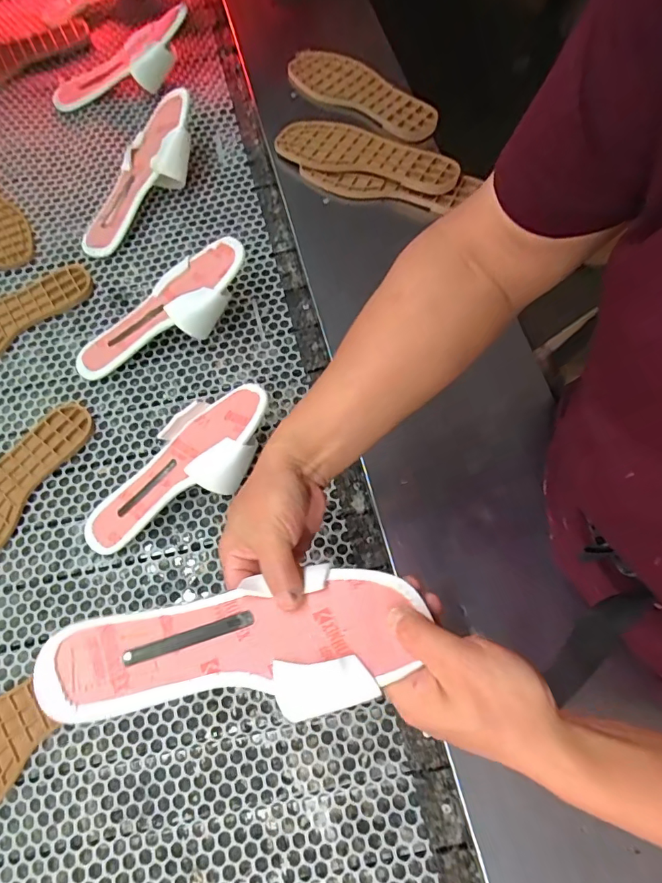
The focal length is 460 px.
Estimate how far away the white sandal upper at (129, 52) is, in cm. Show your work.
Edges: (52, 104), (187, 10)
Physical span ≈ 26.8 cm
Span in the image = √((187 − 52)² + (104 − 10)²) = 165 px
Depth = focal length × physical span ÷ span in the image = 460 × 26.8 ÷ 165 = 74.7 cm
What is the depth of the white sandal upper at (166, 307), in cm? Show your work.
Edges: (87, 380), (241, 242)
Physical span ≈ 26.5 cm
Span in the image = √((241 − 87)² + (380 − 242)²) = 207 px
Depth = focal length × physical span ÷ span in the image = 460 × 26.5 ÷ 207 = 58.9 cm
